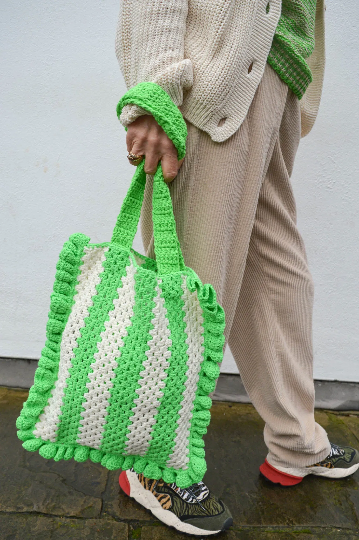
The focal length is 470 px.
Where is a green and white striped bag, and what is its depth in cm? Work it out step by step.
Position in the image: (127, 345)
Edges: (114, 466), (157, 88)
Apparent size = sqrt((157 - 114)**2 + (466 - 88)**2) = 380 px
True size ~ 56.6 cm
Depth = focal length * true size / apparent size = 470 * 56.6 / 380 = 70.0 cm
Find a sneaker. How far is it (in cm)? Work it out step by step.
Position in the image: (178, 504)
Edges: (119, 480), (230, 525)
Apparent size = sqrt((230 - 119)**2 + (525 - 480)**2) = 120 px
True size ~ 23.1 cm
Depth = focal length * true size / apparent size = 470 * 23.1 / 120 = 90.5 cm
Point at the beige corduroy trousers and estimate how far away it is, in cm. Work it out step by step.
Position in the image: (254, 262)
Edges: (265, 68), (292, 465)
Apparent size = sqrt((292 - 265)**2 + (465 - 68)**2) = 398 px
True size ~ 72.8 cm
Depth = focal length * true size / apparent size = 470 * 72.8 / 398 = 86.0 cm
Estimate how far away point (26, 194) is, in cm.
127.4
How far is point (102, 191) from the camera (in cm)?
126.5
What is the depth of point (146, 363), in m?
0.681
